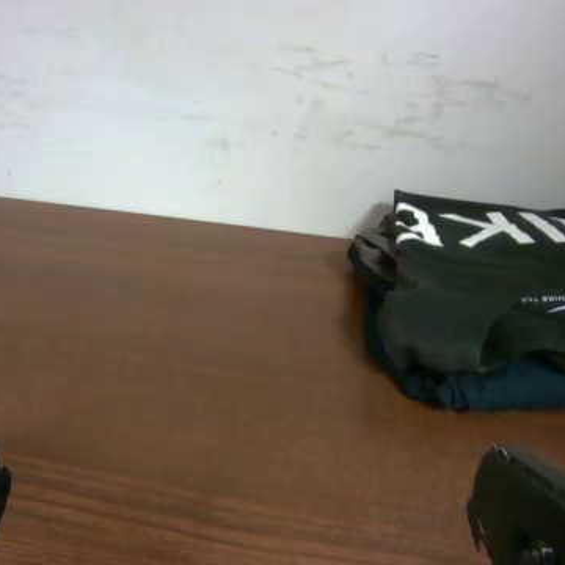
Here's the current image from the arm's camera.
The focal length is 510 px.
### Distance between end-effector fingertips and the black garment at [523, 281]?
0.374 meters.

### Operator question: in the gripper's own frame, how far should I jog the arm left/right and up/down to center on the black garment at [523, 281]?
Right 0.219 meters, then down 0.093 meters.

